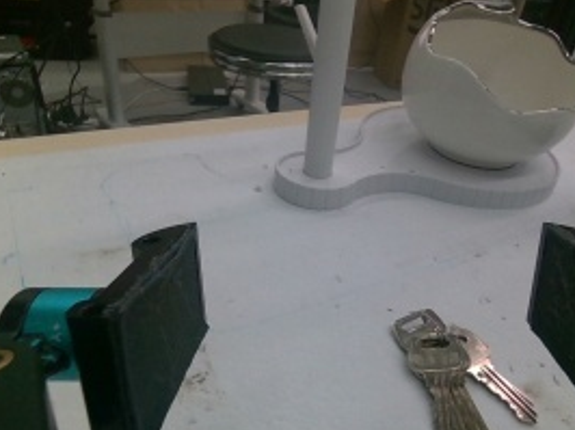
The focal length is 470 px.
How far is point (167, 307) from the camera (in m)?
0.084
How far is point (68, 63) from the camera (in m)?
2.362
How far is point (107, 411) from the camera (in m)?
0.070
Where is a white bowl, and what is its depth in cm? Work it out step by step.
Location: (519, 113)
Endpoints: (416, 41), (564, 135)
Size in the image = √((564 − 416)² + (135 − 41)²) = 175 px
True size ≈ 12.4 cm
Depth = focal length × true size / size in the image = 470 × 12.4 / 175 = 33.3 cm
